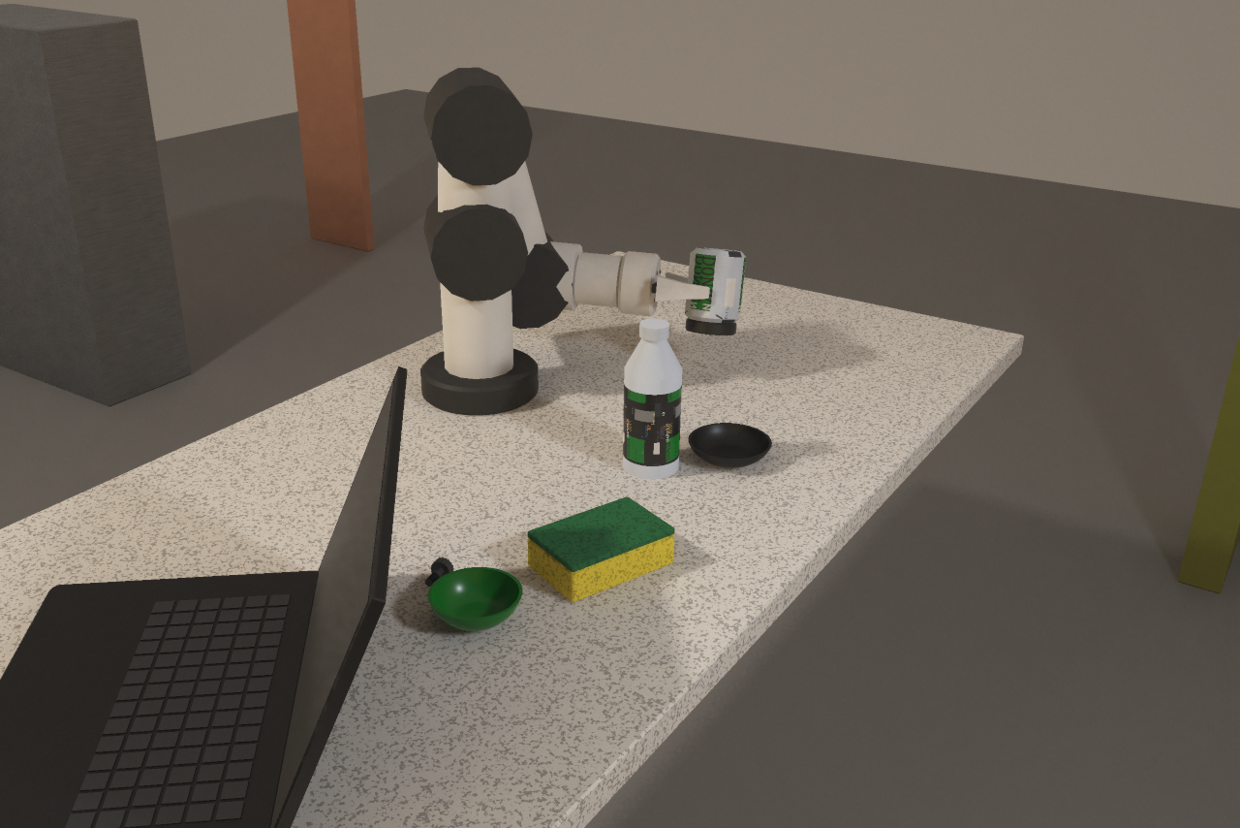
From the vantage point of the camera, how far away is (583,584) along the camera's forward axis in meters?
1.03

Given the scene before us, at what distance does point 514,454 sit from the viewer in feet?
4.22

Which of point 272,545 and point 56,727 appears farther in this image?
point 272,545

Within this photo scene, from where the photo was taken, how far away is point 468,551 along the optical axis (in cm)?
110.7

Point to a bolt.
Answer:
(439, 570)

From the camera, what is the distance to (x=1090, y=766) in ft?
6.09

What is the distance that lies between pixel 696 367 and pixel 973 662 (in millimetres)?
927

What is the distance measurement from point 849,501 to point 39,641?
746mm

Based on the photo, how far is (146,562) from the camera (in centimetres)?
108.3

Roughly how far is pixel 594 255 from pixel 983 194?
3.98 meters

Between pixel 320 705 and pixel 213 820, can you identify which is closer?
pixel 320 705

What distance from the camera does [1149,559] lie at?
94.85 inches

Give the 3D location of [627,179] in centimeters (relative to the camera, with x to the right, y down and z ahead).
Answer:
(3.2, -101.9, 518.2)

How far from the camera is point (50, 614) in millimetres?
987

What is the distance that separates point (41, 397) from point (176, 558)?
2.25m

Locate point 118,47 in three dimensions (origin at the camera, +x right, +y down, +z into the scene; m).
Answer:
(-1.175, -0.859, 2.787)

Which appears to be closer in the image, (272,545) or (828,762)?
(272,545)

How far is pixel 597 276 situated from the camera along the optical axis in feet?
4.69

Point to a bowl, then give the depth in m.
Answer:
[729,444], 1.305 m
